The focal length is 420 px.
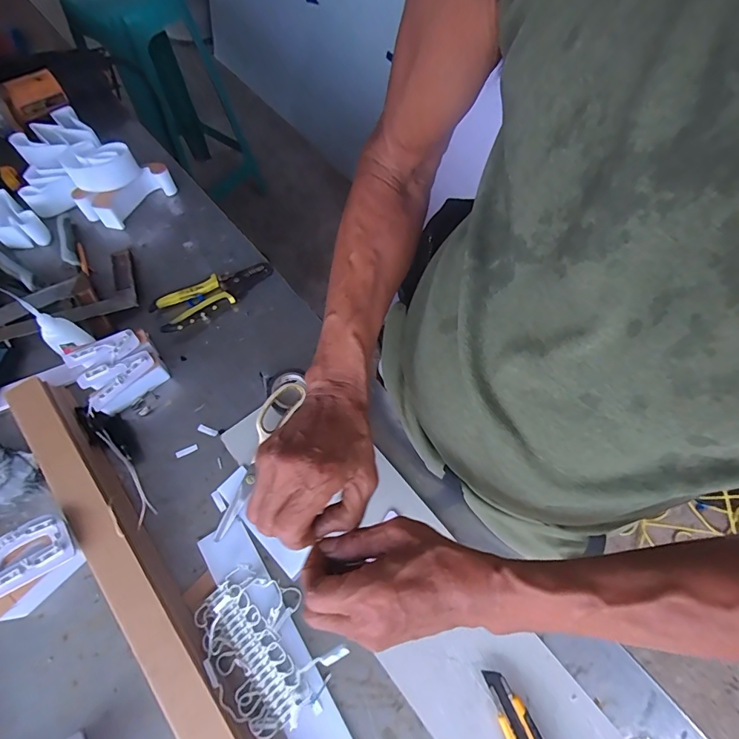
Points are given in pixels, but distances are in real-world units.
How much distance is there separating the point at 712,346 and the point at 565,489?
0.134 metres

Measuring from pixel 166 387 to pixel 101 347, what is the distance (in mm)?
87

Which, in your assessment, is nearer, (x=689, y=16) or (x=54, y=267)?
(x=689, y=16)

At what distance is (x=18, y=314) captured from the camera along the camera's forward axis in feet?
1.871

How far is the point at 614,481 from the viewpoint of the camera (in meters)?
0.287

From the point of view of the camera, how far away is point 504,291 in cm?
30.4

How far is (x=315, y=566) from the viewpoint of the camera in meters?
0.305

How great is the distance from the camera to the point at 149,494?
19.14 inches

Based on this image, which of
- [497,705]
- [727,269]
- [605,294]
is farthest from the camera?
[497,705]

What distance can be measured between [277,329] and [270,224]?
4.116ft

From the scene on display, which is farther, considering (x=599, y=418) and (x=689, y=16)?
(x=599, y=418)

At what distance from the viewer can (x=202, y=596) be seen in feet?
1.475

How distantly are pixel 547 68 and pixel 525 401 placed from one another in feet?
0.634

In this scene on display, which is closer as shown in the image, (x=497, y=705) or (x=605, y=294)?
(x=605, y=294)

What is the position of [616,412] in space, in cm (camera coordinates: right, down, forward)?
(14.8, 2.6, 25.4)

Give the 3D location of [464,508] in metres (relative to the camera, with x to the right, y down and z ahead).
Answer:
(0.112, 0.163, 0.496)

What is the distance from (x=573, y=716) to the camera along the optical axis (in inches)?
16.05

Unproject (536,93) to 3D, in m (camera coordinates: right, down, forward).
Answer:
(0.087, -0.143, 0.219)

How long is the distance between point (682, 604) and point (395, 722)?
0.961 feet

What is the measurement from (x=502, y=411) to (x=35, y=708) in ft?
1.688

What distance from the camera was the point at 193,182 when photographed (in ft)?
2.317

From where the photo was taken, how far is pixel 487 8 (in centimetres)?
23.3

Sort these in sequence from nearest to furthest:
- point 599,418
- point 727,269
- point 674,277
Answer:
point 727,269, point 674,277, point 599,418
